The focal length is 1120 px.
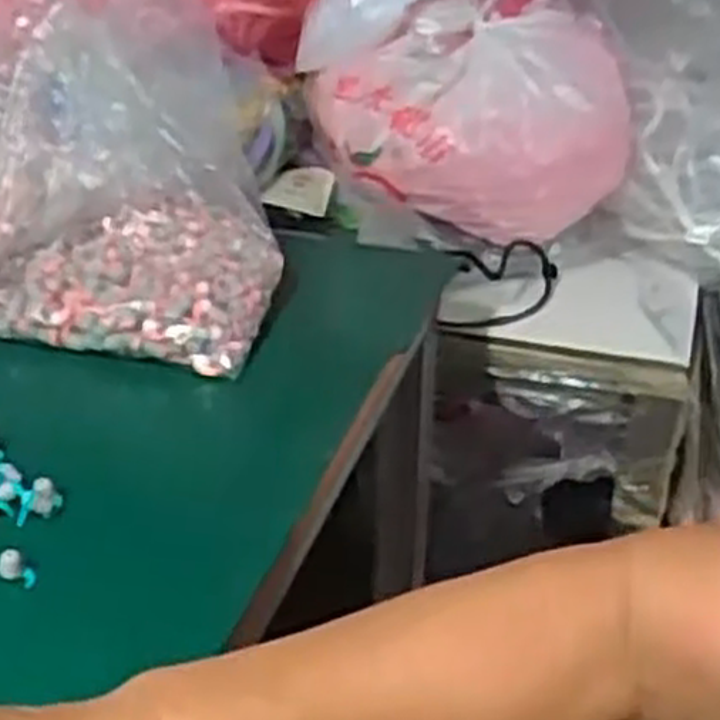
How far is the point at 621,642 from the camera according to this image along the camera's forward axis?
1.310 ft

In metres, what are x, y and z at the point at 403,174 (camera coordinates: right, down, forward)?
(0.034, -0.143, 0.883)

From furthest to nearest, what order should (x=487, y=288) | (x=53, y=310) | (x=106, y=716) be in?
(x=487, y=288)
(x=53, y=310)
(x=106, y=716)

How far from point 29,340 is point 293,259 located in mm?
215

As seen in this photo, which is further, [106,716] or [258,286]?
[258,286]

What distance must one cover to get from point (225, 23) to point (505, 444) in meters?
0.414

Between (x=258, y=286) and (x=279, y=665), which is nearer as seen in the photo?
(x=279, y=665)

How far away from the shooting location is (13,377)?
0.731m

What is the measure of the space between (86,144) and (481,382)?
1.179 ft

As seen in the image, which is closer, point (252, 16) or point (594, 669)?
point (594, 669)

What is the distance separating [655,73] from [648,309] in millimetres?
209

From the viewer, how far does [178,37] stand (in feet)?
2.583

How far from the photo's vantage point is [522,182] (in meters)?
0.873

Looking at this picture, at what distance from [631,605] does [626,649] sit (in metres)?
0.016

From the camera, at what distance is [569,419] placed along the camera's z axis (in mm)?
881

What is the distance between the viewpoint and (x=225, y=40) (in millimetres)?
929

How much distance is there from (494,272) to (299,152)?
19.9 centimetres

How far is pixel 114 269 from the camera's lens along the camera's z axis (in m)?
0.733

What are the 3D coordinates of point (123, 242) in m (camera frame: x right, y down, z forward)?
(-0.156, -0.077, 0.750)

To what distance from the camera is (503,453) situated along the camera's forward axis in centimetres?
97.0

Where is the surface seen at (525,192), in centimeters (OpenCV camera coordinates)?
(12.8, -12.8, 88.0)

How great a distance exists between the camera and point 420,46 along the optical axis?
2.861 feet

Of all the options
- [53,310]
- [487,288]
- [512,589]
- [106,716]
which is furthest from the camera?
[487,288]
